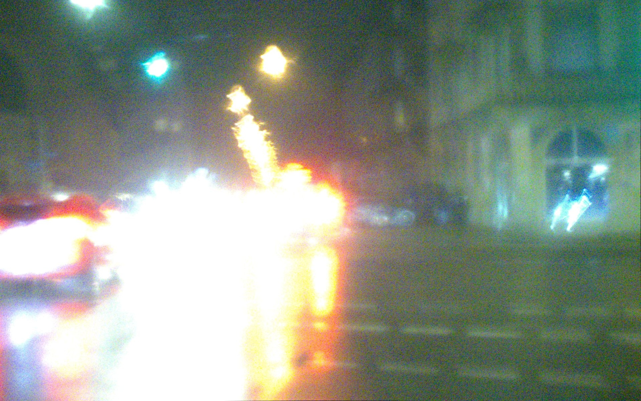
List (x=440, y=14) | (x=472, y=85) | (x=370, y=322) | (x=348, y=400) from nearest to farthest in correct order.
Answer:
(x=348, y=400) < (x=370, y=322) < (x=472, y=85) < (x=440, y=14)

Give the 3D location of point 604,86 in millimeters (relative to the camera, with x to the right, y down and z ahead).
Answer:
(9830, -3764, 39364)

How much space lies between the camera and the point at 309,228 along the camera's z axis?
32.8m

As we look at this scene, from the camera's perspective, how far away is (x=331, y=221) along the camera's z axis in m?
32.9

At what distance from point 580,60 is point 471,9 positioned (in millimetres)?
14973

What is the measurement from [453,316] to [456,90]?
47.7m

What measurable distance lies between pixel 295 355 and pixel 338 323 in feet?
6.09

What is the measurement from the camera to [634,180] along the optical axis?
39.4 meters

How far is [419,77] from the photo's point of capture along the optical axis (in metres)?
67.2

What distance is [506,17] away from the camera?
44404 mm

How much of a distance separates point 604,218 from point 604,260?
1458 mm

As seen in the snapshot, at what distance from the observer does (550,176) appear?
133ft

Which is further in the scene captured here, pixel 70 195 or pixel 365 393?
pixel 70 195

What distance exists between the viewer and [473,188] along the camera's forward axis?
45.4 meters

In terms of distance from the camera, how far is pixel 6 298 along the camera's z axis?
1616 centimetres

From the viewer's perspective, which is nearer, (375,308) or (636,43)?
(375,308)

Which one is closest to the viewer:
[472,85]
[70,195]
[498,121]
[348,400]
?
[348,400]

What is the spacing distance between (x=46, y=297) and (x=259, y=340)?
6904mm

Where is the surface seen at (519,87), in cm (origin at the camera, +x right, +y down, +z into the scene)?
(713, -383, 4047)

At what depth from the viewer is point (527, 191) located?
40761 millimetres

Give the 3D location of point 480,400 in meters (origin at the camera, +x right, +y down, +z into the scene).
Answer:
(1.10, 1.38, 7.81)

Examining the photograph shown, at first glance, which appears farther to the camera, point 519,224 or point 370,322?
point 519,224

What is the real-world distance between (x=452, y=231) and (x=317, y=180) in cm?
879
